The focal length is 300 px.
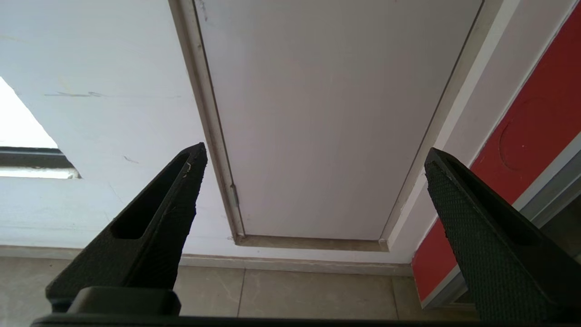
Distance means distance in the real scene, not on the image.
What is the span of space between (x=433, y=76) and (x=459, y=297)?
2.246 ft

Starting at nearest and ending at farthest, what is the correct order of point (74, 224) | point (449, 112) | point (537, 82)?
1. point (537, 82)
2. point (449, 112)
3. point (74, 224)

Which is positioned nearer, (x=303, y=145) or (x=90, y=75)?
(x=90, y=75)

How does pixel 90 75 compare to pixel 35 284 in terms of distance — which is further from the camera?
pixel 35 284

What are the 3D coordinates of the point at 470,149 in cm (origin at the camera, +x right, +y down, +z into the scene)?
(42.9, -3.3, 70.0)

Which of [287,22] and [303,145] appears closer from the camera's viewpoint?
[287,22]

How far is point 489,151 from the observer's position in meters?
0.665

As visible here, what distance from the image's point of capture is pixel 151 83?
61.8cm

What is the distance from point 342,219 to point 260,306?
1.547ft

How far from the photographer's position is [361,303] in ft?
3.662

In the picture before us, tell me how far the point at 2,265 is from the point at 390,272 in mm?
1594

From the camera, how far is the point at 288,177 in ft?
2.799

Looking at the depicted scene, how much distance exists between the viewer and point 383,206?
938mm

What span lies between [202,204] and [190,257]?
1.224 ft

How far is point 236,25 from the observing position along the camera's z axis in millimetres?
554

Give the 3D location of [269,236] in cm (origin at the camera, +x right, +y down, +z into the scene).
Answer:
(-8.0, 27.1, 110.0)

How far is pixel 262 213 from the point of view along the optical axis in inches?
39.18

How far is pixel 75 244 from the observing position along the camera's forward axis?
116.5cm

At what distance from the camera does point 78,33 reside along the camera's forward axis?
0.548m

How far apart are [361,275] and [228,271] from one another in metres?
0.538

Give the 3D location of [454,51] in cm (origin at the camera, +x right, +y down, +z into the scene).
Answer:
(31.7, -21.8, 57.2)

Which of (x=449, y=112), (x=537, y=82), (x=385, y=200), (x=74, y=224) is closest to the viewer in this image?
(x=537, y=82)

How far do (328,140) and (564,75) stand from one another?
451mm
